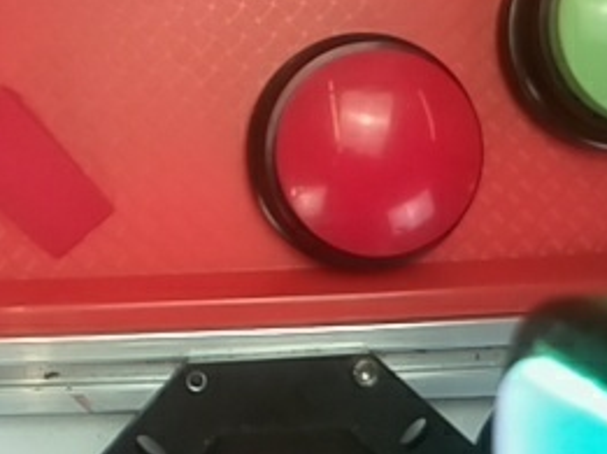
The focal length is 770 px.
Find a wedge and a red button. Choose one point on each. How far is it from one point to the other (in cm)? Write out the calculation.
Wedge: at (26, 166), depth: about 27.8 cm
Red button: at (368, 147), depth: about 26.3 cm
Offset in the image plane: about 12.1 cm
Depth offset = 27.8 - 26.3 = 1.5 cm
Distance = sqrt(offset in the image plane^2 + depth offset^2) = sqrt(12.1^2 + 1.5^2) = 12.2 cm
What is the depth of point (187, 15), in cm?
29.4
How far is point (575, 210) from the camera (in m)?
0.29
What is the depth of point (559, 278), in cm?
28.2
